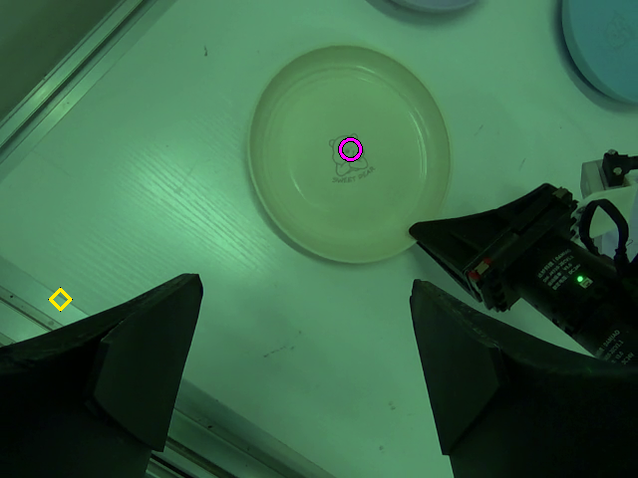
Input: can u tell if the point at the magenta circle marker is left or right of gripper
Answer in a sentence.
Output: In this image, the point at the magenta circle marker sits on the gripper's right.
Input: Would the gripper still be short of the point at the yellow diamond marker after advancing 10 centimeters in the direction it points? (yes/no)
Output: No.
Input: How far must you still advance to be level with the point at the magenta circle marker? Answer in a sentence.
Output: In the pointing direction, the distance still to close between the jaws and the point at the magenta circle marker is 22.9 centimeters.
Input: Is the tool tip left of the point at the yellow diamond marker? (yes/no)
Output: No.
